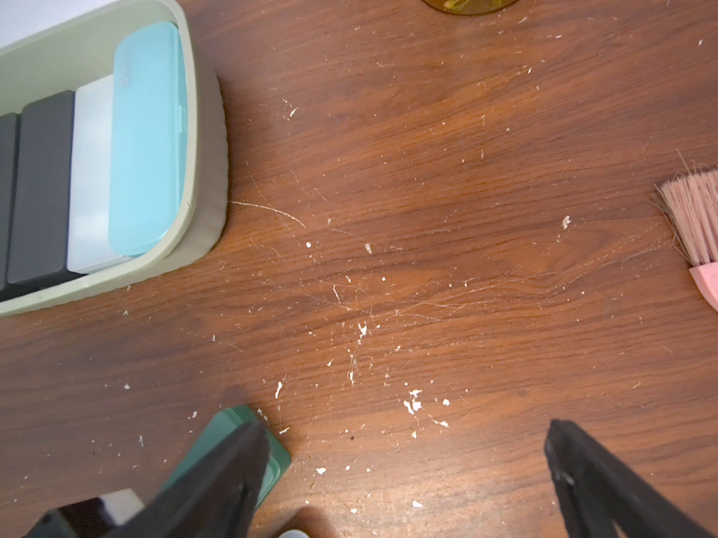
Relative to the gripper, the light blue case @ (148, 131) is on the left.
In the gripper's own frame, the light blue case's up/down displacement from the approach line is 66 millimetres up.
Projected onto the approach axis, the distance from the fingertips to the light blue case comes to 246 millimetres.
